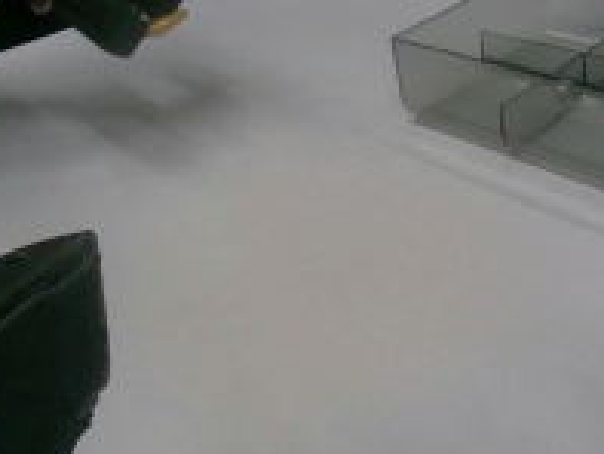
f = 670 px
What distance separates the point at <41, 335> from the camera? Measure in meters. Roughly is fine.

The camera is 0.07 m from the point at <41, 335>.

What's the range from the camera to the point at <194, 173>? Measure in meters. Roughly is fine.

0.33 m.

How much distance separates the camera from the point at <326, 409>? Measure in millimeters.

It's 198 mm away.

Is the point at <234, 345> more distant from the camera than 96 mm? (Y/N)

Y.

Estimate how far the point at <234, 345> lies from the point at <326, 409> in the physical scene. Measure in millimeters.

About 45 mm, straight-line.

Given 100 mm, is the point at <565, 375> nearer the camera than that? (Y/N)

N.

